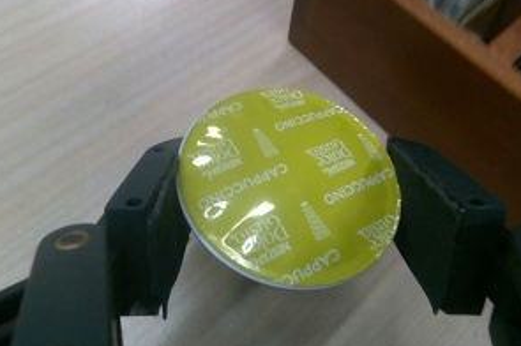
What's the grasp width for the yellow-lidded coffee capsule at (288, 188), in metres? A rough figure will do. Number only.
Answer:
0.05
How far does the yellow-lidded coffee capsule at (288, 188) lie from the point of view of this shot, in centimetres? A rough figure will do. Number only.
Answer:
8
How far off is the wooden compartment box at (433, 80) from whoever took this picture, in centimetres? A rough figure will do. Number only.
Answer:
11
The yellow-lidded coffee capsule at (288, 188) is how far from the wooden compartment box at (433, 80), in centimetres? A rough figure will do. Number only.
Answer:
7
